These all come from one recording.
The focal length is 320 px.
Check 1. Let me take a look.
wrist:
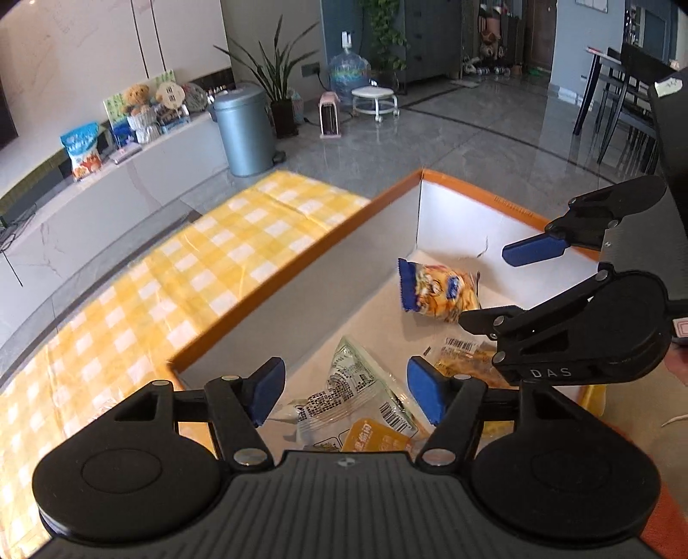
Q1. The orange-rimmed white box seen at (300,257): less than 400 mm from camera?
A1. Yes.

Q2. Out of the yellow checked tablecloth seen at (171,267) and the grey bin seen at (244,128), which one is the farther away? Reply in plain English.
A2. In this photo, of the yellow checked tablecloth seen at (171,267) and the grey bin seen at (244,128), the more distant one is the grey bin.

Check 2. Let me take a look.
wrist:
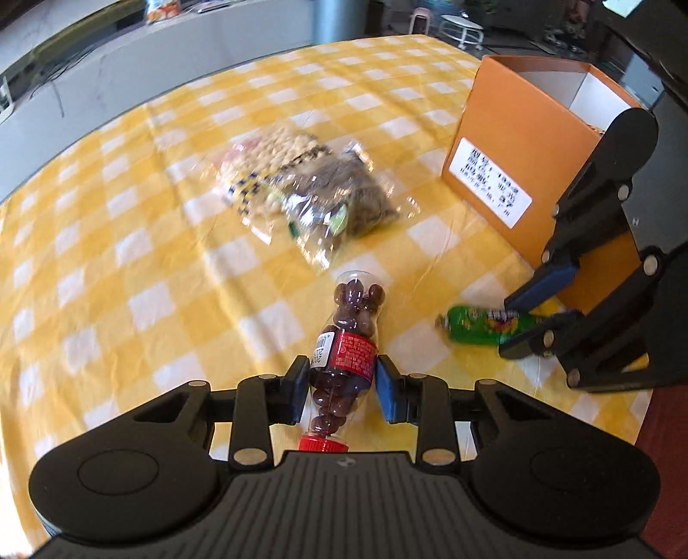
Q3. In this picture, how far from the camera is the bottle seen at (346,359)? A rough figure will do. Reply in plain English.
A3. By my estimate, the bottle seen at (346,359) is 139 mm from the camera.

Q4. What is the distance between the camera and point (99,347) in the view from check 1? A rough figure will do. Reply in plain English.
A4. Point (99,347) in the view from check 1 has a depth from the camera of 308 mm.

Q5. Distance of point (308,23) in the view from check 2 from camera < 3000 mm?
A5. Yes.

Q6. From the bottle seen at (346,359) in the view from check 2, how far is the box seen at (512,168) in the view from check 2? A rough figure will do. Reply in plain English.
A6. Straight-line distance, the bottle seen at (346,359) in the view from check 2 to the box seen at (512,168) in the view from check 2: 162 mm.

